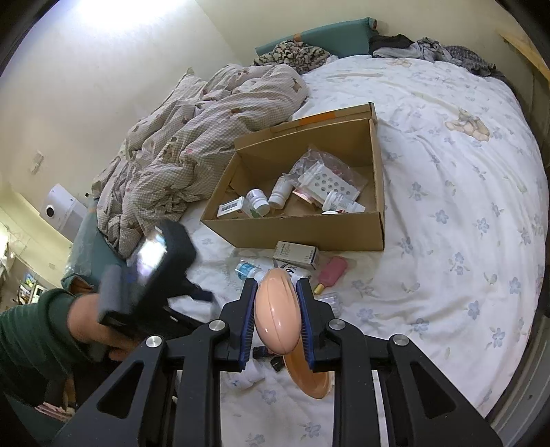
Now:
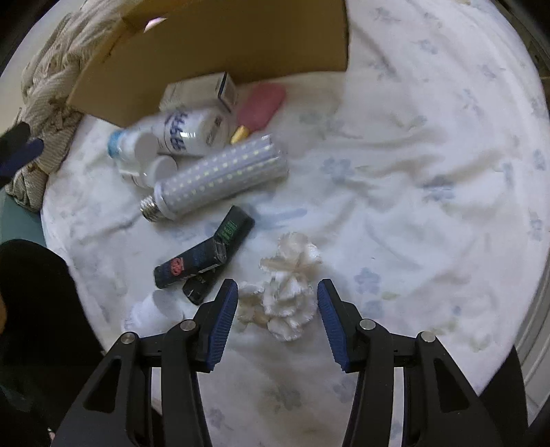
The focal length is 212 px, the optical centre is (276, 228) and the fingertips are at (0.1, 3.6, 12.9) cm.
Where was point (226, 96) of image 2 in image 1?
[314, 262]
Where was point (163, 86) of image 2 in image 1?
[276, 240]
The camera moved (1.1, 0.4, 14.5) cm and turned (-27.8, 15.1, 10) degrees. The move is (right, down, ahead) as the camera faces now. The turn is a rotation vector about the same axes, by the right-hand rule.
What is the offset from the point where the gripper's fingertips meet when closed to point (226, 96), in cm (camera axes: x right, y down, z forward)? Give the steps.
In image 1: (314, 262)
Lens distortion: too large to triangulate
Estimated depth ≈ 13.9 cm
Right of the camera ≈ -3.9 cm
Down from the camera ≈ -10.3 cm
From the fingertips = (right, down, depth) − fingertips = (-3.9, -10.3, 13.9) − (0.1, 3.6, 12.9) = (-4.0, -13.9, 1.0) cm
If I closed now, would that point be between the fingertips? no
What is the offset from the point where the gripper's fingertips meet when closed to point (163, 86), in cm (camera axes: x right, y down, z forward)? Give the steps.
In image 1: (276, 240)
Lens distortion: too large to triangulate
Estimated depth ≈ 14.2 cm
Right of the camera ≈ -10.4 cm
Down from the camera ≈ -13.2 cm
From the fingertips = (right, down, depth) − fingertips = (-10.4, -13.2, 14.2) − (0.1, 3.6, 12.9) = (-10.5, -16.8, 1.3) cm
If I closed now, would that point be between the fingertips? no
